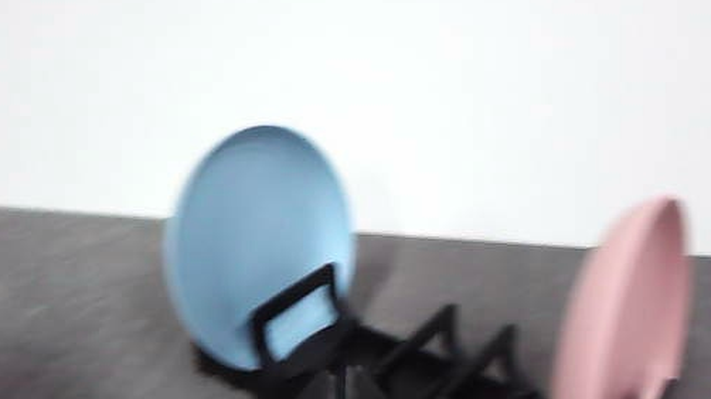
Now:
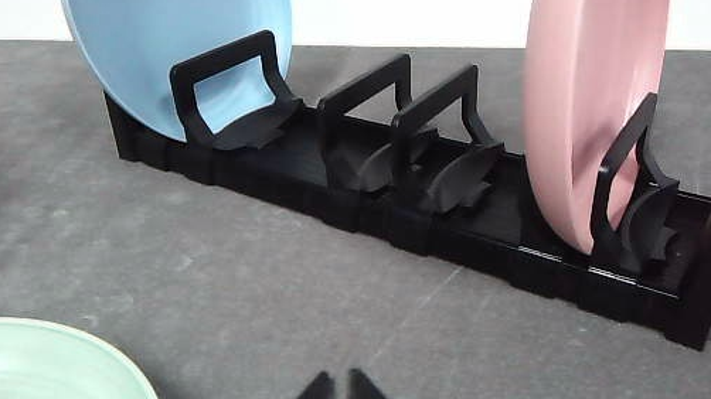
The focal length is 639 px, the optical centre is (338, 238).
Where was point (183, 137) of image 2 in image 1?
[253, 366]
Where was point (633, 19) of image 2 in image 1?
[652, 305]
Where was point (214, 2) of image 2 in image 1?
[284, 237]
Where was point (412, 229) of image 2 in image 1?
out of view
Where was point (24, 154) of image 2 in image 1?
[115, 363]
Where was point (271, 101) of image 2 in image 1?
[332, 319]
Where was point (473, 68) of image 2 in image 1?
[510, 327]
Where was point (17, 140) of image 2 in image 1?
[108, 344]
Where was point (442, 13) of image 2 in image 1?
[485, 212]
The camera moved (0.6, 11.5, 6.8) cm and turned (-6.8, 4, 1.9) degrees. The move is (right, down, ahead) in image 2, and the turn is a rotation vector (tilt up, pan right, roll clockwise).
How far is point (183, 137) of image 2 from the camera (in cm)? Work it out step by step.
Same point in image 1: (253, 366)
Lens distortion: small
Corrected for the turn = (253, 366) rotated by (6.8, -4, -1.9) degrees = (212, 293)
Shift in y = 293 - 137 = 156 px
Pixels from centre = 293 - 238 = 55 px
Depth = (focal length * move down - pixels from centre * move ahead) / shift = (639 * 11.5 - 55 * 6.8) / 156 = (7348.5 - 374) / 156 = 6974.5 / 156 = 44.7 cm
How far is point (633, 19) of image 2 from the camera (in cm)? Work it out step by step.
Same point in image 1: (652, 305)
Lens distortion: small
Corrected for the turn = (652, 305) rotated by (6.8, -4, -1.9) degrees = (598, 219)
Shift in y = 219 - 19 = 200 px
Pixels from centre = 219 - 238 = -19 px
Depth = (focal length * move down - pixels from centre * move ahead) / shift = (639 * 11.5 - (-19) * 6.8) / 200 = (7348.5 - (-129.2)) / 200 = 7477.7 / 200 = 37.4 cm
